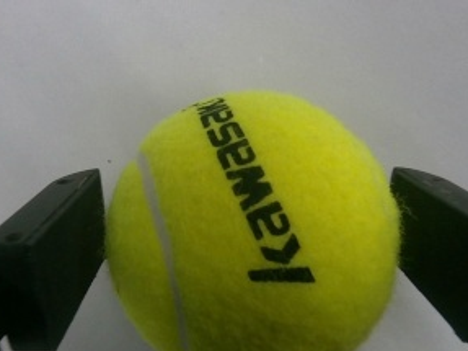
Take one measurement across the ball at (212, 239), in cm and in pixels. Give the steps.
Actual size ≈ 6.4 cm
Edge pixels: (106, 239), (398, 239)
Apparent size = 398 - 106 = 292 px
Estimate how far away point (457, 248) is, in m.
0.073
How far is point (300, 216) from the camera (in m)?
0.066
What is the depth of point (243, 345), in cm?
6.5
